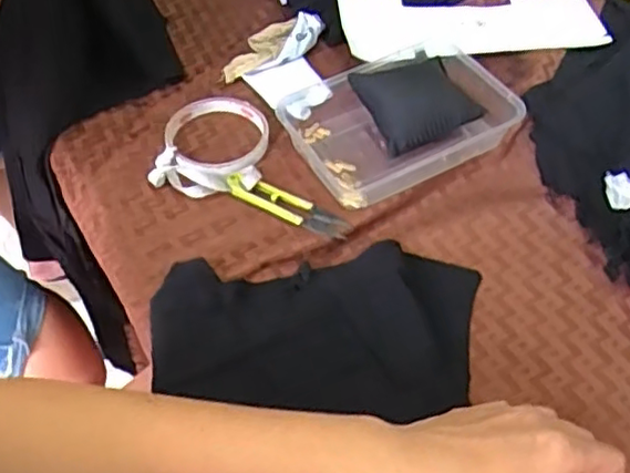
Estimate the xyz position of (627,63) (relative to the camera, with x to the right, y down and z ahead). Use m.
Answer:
(0.239, -0.133, 0.549)

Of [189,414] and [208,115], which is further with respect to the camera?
[208,115]

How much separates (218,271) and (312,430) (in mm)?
186

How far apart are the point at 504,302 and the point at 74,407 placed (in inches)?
12.32

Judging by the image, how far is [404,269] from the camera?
1.631 ft

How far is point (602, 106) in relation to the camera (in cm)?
54.4

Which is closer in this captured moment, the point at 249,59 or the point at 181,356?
the point at 181,356

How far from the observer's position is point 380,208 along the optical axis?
1.808 ft

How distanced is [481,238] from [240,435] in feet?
0.927

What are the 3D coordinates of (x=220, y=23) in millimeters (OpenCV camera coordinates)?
(-93, -211, 694)

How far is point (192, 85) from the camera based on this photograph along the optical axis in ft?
2.047

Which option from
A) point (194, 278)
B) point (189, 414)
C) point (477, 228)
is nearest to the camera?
point (189, 414)

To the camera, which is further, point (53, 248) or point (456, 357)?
point (53, 248)

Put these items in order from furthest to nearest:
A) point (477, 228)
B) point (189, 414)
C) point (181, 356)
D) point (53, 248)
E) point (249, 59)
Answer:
point (53, 248) → point (249, 59) → point (477, 228) → point (181, 356) → point (189, 414)

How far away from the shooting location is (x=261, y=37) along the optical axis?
647mm

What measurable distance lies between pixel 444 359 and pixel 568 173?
192mm

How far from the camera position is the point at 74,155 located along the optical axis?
1.874 feet

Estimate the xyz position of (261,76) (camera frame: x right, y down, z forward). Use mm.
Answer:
(-48, -143, 632)

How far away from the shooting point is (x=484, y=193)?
22.64 inches

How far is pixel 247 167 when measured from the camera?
21.83 inches

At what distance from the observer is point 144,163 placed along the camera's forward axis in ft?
1.827

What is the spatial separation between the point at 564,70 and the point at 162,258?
38.5 cm

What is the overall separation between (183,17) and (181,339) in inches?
15.05
